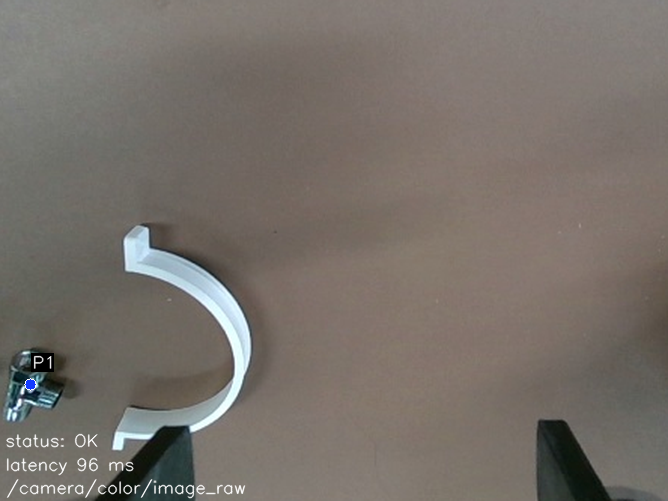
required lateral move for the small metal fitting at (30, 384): left
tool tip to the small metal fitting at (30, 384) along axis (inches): 10.6
